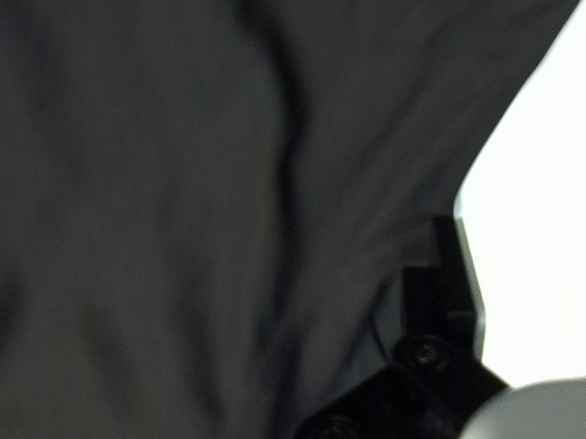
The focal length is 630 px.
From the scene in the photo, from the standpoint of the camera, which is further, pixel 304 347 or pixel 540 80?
pixel 304 347

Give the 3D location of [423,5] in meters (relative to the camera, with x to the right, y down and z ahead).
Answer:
(0.049, -0.080, 0.232)

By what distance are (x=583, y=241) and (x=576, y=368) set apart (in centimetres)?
6.9

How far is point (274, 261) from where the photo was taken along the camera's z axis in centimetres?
26.3

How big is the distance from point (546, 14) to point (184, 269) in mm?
176

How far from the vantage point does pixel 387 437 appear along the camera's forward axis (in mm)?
92

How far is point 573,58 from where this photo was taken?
0.793ft

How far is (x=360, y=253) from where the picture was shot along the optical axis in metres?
0.27

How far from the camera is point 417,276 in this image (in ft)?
0.42

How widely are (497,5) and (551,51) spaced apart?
0.097ft

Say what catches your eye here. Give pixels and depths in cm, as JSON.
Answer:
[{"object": "shirt", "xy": [82, 145], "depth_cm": 24.2}]

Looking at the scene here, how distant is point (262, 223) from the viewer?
0.844 feet

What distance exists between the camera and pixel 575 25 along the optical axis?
0.24 m

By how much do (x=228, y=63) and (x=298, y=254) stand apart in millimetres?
81

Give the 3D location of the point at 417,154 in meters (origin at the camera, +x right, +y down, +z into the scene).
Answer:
(0.051, -0.027, 0.253)

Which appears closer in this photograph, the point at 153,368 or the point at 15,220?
the point at 15,220

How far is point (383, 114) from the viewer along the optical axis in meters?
0.25
